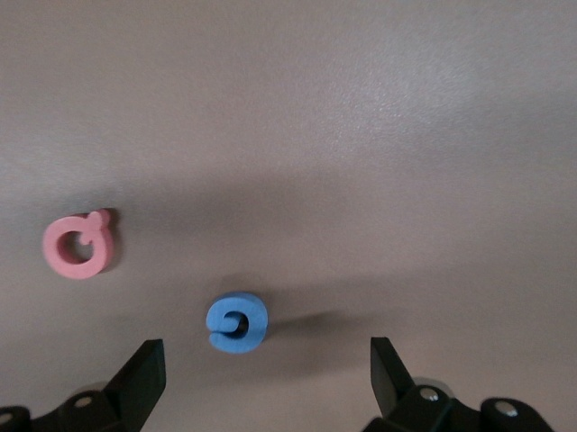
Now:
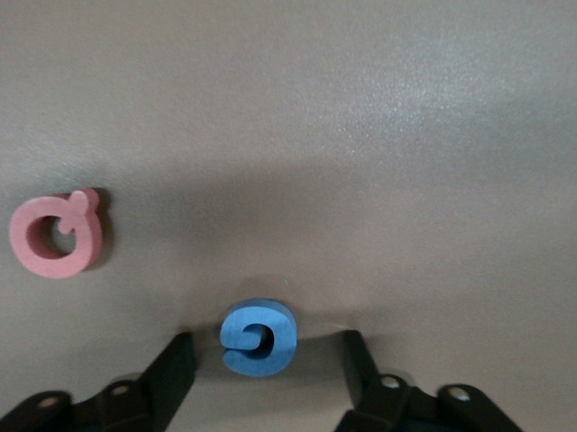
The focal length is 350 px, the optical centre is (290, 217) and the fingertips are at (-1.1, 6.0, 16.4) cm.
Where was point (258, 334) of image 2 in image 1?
[236, 319]
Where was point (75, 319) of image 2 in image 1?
[93, 310]
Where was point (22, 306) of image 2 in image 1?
[53, 301]
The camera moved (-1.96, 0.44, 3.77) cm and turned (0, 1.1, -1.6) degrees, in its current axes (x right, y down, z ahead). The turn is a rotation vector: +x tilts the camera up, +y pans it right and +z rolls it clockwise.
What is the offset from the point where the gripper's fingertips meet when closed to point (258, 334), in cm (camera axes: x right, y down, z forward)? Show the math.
Same point in image 1: (236, 319)
Lens distortion: small
With the camera's turn undone = (236, 319) rotated by (0, -1.1, 1.6) degrees = (226, 318)
Parallax in x = 226 - 258 = -32 px
Pixels from centre = 226 - 290 = -64 px
Depth = (focal length × move right - pixels from centre × move ahead) / parallax = (350 × (-1.96) - (-64) × 3.77) / (-32) = (-686 - (-241.28)) / (-32) = -444.72 / (-32) = 13.9 cm
Right of the camera = (x - centre x) × depth / focal length = (258 - 290) × 13.9 / 350 = -1.3 cm
Down from the camera = (y - centre y) × depth / focal length = (334 - 217) × 13.9 / 350 = 4.6 cm
Offset = (right, down, depth) - fingertips = (-1.3, 4.6, 13.9) - (-1.1, 6.0, 16.4) = (-0.2, -1.4, -2.5) cm
Is that point where the fingertips would close? maybe
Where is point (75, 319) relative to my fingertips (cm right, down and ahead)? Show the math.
Same point in image 1: (93, 310)
Lens distortion: small, but the shift is too small to rely on once the turn is undone
Estimated depth ≈ 14.6 cm
Right of the camera = (x - centre x) × depth / focal length = (75 - 290) × 14.6 / 350 = -9.0 cm
Down from the camera = (y - centre y) × depth / focal length = (319 - 217) × 14.6 / 350 = 4.3 cm
Offset = (right, down, depth) - fingertips = (-9.0, 4.3, 14.6) - (-1.1, 6.0, 16.4) = (-7.9, -1.7, -1.8) cm
Is that point where the fingertips would close? no
